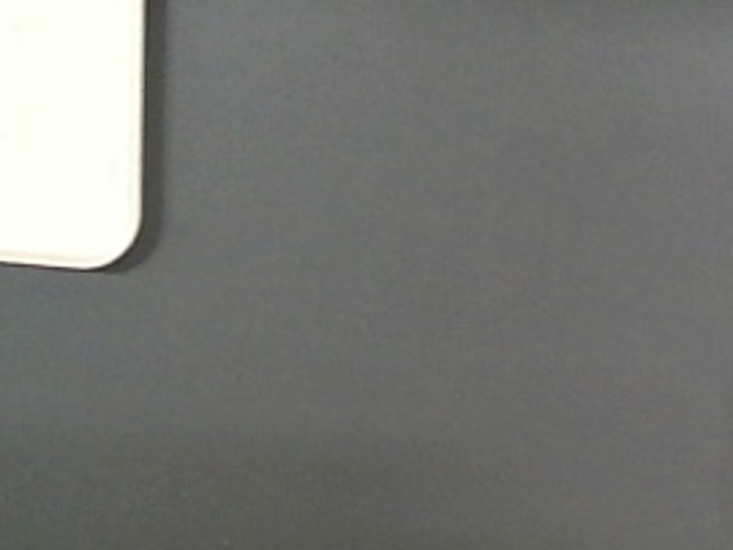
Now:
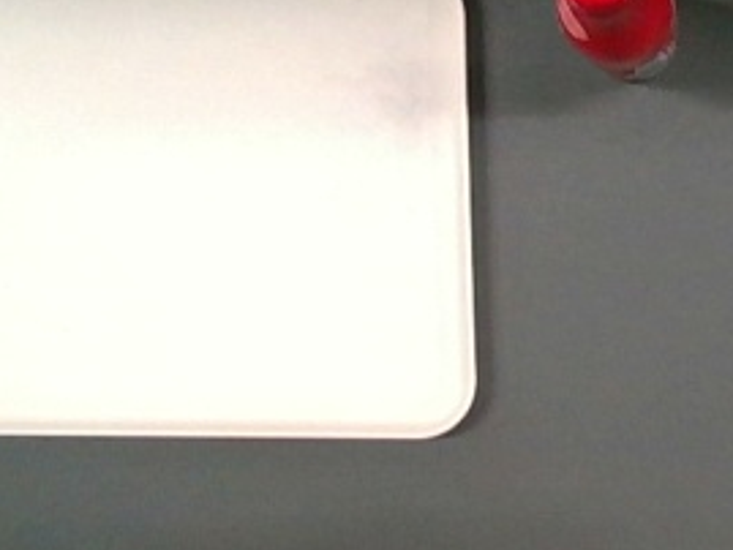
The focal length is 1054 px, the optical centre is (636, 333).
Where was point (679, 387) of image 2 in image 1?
[340, 242]
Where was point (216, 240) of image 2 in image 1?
out of view
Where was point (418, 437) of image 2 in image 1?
[76, 266]
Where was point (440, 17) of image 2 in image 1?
out of view
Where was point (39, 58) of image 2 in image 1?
out of view
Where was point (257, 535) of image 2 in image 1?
out of view
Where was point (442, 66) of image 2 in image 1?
out of view
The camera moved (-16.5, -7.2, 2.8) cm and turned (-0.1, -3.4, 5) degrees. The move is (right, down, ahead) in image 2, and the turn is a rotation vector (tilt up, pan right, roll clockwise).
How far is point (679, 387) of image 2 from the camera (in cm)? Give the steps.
Match in image 1: (340, 242)
Lens distortion: small
Without the rotation = (340, 242) rotated by (0.1, 3.4, -5) degrees = (400, 265)
Shift in x = 400 − 679 = -279 px
Pixels from centre = 400 − 636 = -236 px
Depth = (focal length × move right − pixels from centre × move ahead) ÷ shift = (1054 × (-16.5) − (-236) × 2.8) ÷ (-279) = (-17391 − (-660.8)) ÷ (-279) = -16730.2 ÷ (-279) = 60.0 cm
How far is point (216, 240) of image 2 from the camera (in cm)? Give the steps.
Match in image 1: out of view, so can't triangulate
Depth by eye ≈ 59.0 cm
